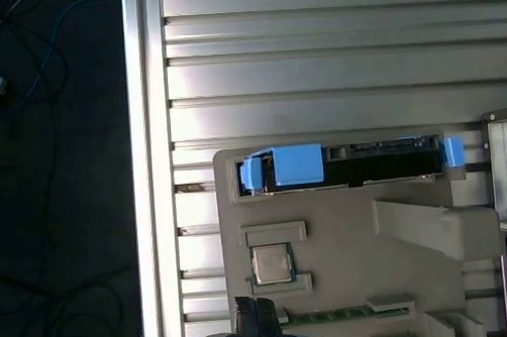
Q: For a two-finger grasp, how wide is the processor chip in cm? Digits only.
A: 3.5
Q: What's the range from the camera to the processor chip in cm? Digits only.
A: 35.5
